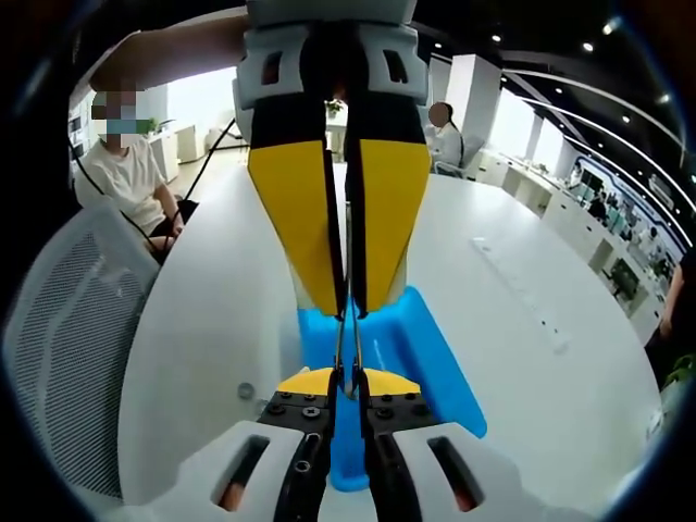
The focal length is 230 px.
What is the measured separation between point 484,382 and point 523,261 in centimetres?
34.8

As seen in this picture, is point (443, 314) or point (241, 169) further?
point (241, 169)

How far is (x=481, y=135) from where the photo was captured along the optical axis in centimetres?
313.6

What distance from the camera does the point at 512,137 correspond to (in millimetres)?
3201

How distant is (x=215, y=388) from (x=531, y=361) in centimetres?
37.7

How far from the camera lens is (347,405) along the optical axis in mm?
178

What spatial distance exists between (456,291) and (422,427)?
289 millimetres

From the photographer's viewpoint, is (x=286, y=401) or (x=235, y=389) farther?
(x=235, y=389)

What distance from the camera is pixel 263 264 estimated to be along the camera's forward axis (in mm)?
307

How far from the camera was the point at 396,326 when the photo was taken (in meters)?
0.25

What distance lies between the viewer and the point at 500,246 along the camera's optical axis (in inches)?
17.49

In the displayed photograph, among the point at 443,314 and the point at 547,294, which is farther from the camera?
the point at 547,294

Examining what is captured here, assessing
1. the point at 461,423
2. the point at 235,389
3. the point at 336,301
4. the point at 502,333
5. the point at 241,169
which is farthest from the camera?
the point at 241,169

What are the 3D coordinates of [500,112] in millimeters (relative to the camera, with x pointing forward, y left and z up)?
(2858, -2773, 2844)

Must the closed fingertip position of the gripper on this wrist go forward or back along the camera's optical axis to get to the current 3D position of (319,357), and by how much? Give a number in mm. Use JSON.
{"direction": "forward", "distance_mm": 88}

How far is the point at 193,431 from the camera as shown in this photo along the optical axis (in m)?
0.13

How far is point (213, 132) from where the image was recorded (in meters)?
3.08

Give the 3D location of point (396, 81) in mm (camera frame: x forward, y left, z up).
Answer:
(61, -16, 66)

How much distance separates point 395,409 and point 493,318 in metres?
0.28

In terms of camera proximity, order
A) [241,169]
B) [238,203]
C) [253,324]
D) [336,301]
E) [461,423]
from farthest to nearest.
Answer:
[241,169] → [238,203] → [253,324] → [461,423] → [336,301]

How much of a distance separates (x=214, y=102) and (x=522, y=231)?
4.54m

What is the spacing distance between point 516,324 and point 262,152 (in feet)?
1.21

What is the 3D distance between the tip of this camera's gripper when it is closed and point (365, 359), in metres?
0.10

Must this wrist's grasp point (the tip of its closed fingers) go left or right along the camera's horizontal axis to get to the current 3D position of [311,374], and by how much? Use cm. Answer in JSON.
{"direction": "left", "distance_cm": 2.2}

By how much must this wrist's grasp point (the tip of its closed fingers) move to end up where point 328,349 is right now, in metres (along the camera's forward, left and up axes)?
(0.095, 0.026, -0.022)

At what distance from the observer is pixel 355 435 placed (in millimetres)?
155

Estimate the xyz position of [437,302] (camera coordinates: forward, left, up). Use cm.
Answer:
(29.2, -11.7, -4.9)
